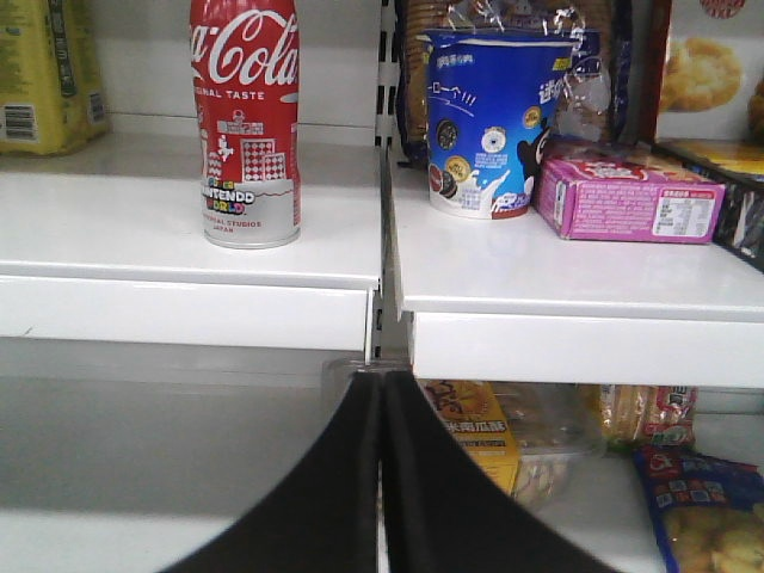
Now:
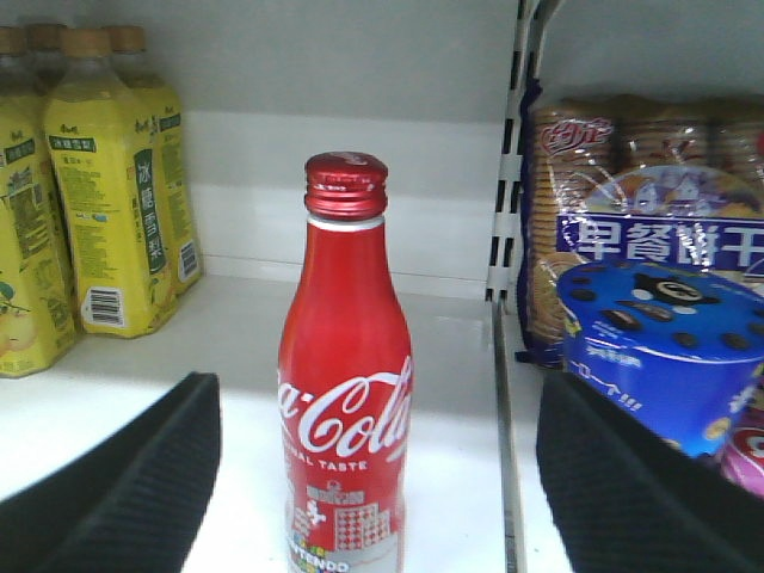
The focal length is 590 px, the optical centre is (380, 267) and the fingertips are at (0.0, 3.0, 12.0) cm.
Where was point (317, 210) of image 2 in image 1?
out of view
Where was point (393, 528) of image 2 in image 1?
[288, 175]
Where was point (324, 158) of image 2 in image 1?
out of view
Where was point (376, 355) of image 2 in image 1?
out of view
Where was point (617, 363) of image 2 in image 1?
[457, 65]
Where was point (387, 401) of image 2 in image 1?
[278, 39]
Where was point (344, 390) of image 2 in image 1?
[243, 20]
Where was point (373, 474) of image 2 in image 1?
[269, 108]
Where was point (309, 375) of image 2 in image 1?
[215, 11]
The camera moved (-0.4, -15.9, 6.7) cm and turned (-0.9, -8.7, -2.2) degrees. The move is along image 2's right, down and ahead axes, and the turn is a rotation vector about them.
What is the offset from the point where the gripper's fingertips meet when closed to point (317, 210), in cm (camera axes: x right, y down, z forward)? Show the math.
In image 1: out of view, so can't triangulate
Estimated depth ≈ 19.2 cm
Right of the camera = (x − centre x) × depth ÷ focal length = (317 − 380) × 19.2 ÷ 590 = -2.1 cm
Down from the camera = (y − centre y) × depth ÷ focal length = (210 − 267) × 19.2 ÷ 590 = -1.9 cm
From the fingertips = (right, down, depth) − fingertips = (-2.1, -1.9, 19.2) − (0.0, 3.0, 12.0) = (-2.1, -4.9, 7.2) cm
Would the fingertips close on that exact spot? no
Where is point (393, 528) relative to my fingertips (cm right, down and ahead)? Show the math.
In image 1: (288, 175)
Lens distortion: small
Without the rotation = (288, 175) rotated by (0.9, 8.7, 2.2) degrees = (382, 165)
Parallax in y = 165 − 528 = -363 px
Pixels from centre = 165 − 267 = -102 px
Depth = (focal length × move down − pixels from centre × move ahead) ÷ parallax = (590 × (-15.9) − (-102) × 6.7) ÷ (-363) = (-9381 − (-683.4)) ÷ (-363) = -8697.6 ÷ (-363) = 24.0 cm
Right of the camera = (x − centre x) × depth ÷ focal length = (393 − 380) × 24.0 ÷ 590 = 0.5 cm
Down from the camera = (y − centre y) × depth ÷ focal length = (528 − 267) × 24.0 ÷ 590 = 10.6 cm
From the fingertips = (right, down, depth) − fingertips = (0.5, 10.6, 24.0) − (0.0, 3.0, 12.0) = (0.5, 7.6, 12.0) cm
Would the fingertips close on that exact spot? no
